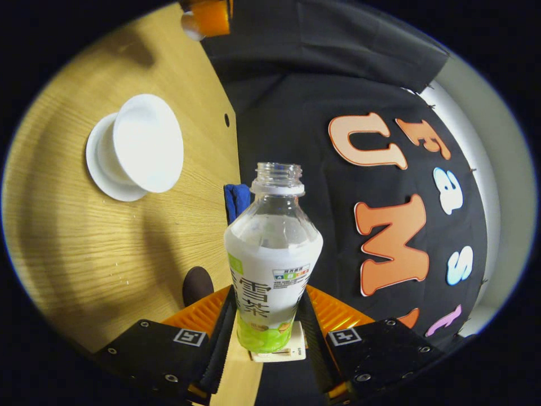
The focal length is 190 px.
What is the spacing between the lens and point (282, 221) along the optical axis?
0.304ft

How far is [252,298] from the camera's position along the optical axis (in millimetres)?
95

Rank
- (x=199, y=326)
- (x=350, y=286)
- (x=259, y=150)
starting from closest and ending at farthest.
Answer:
(x=199, y=326), (x=350, y=286), (x=259, y=150)

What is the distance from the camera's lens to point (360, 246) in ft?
1.609

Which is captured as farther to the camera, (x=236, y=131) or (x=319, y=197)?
(x=236, y=131)

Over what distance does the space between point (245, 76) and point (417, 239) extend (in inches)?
43.14

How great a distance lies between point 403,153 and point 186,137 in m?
0.746

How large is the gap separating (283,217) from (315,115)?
0.689m

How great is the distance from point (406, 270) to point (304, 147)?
0.605 metres

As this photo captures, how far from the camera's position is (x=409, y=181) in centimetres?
52.4

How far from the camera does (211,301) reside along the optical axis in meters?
0.106

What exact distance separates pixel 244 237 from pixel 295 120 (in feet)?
2.193

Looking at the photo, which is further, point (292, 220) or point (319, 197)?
point (319, 197)

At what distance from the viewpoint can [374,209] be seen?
0.512 metres

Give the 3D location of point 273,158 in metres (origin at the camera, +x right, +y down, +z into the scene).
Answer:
(0.011, -0.175, 0.603)

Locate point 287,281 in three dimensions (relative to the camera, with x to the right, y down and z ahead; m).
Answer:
(0.010, 0.048, 0.088)

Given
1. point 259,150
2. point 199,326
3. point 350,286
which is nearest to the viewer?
point 199,326

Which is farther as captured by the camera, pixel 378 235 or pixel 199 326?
pixel 378 235

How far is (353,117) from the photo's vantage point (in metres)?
0.613

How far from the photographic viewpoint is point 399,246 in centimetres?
46.3

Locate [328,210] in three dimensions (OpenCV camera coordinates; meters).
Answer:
(0.179, 0.024, 0.539)

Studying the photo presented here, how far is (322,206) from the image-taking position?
54.5 cm

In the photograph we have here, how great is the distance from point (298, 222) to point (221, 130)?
0.521m
